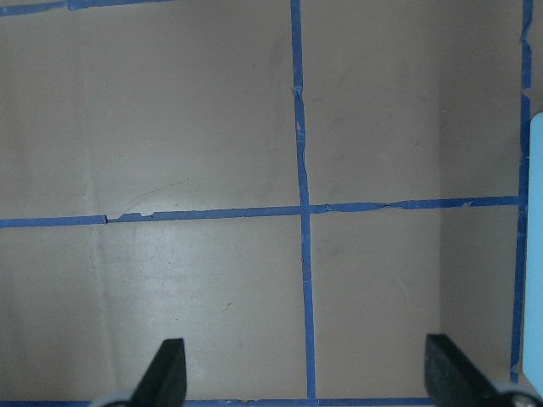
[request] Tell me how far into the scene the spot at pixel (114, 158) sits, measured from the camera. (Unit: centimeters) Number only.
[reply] 45.0
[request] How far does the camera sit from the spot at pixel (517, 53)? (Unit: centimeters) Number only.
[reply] 40.5
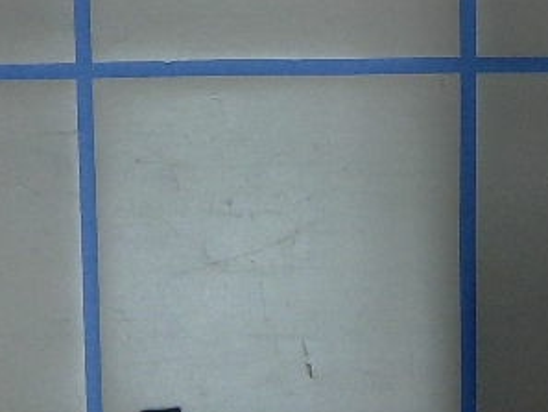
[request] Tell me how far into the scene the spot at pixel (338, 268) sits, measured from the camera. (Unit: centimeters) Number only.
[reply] 54.9
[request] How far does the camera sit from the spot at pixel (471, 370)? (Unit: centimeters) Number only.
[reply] 55.1
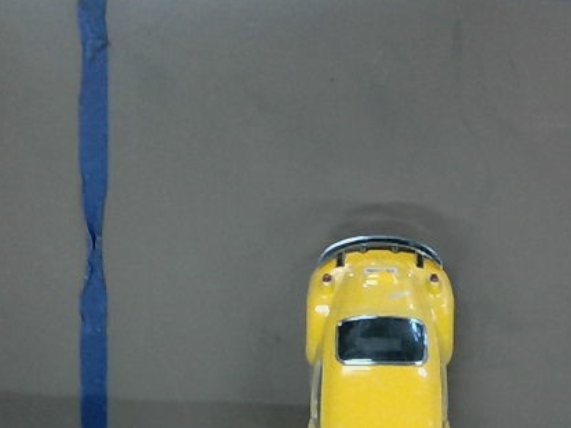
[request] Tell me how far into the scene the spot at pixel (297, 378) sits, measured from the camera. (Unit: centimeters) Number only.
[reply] 22.5
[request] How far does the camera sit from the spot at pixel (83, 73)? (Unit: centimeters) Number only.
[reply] 22.1
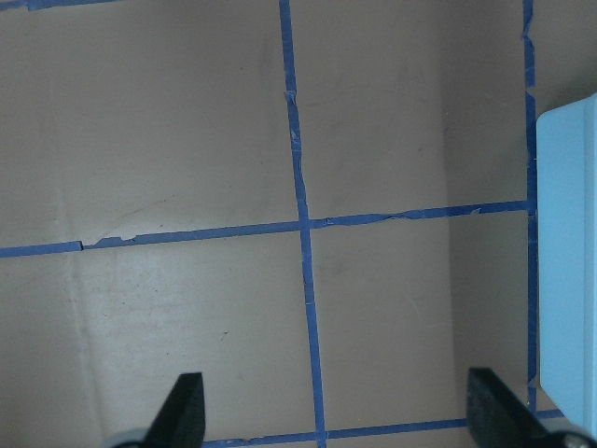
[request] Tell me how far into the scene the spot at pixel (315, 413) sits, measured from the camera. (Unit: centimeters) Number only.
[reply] 48.0
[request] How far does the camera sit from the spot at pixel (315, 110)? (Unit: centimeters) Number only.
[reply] 43.1
